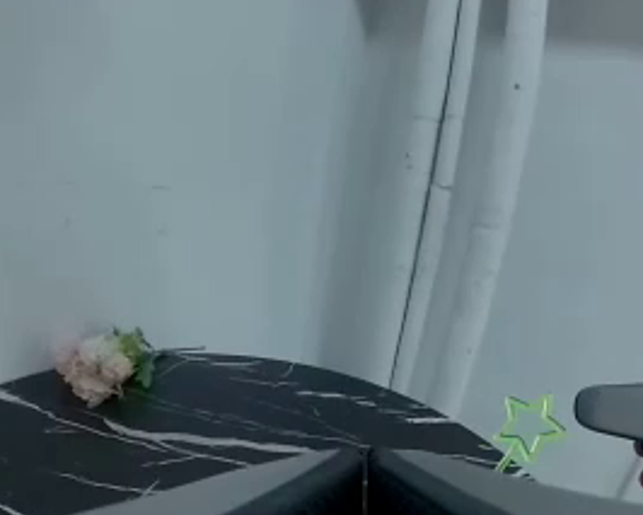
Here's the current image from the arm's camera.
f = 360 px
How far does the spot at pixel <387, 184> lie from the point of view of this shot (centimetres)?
113.2
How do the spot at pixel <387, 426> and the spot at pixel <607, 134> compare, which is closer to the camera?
spot at pixel <387, 426>
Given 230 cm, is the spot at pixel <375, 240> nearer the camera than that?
Yes
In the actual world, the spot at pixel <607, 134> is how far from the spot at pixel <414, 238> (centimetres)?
62.8
